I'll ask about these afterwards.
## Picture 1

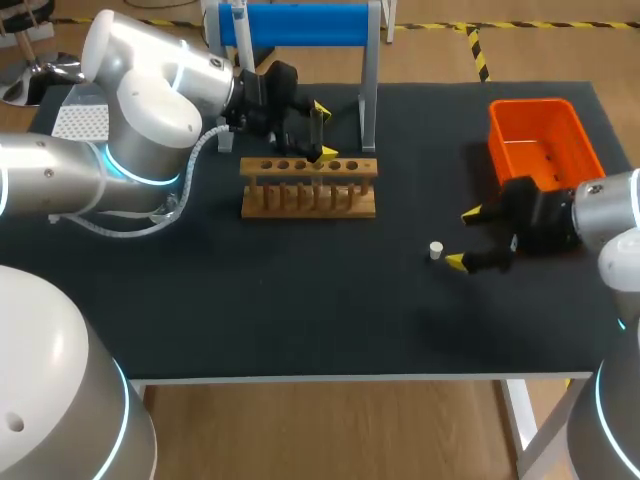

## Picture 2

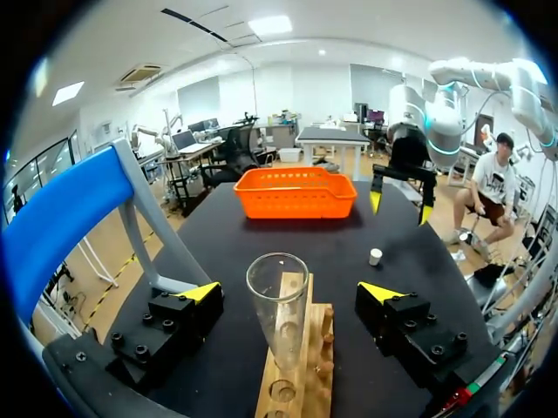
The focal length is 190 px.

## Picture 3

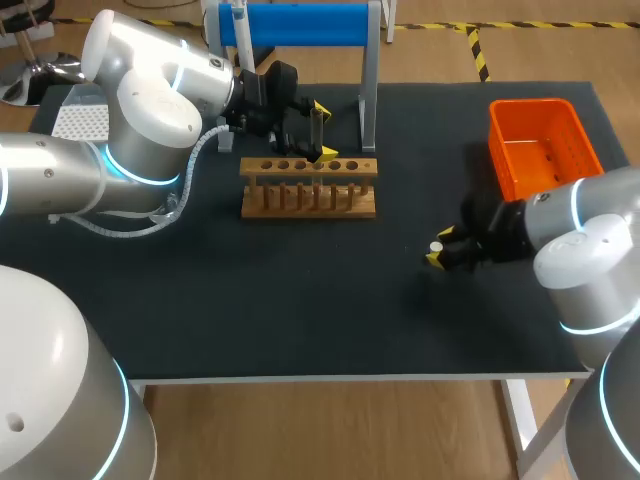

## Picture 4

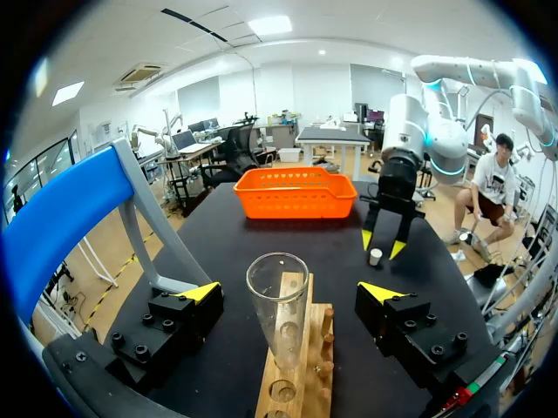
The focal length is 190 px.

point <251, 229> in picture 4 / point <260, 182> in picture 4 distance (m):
0.17
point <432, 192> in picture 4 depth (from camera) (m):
2.23
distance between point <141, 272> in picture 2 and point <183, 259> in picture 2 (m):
1.66
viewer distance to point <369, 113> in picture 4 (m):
4.03
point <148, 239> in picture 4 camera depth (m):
1.67
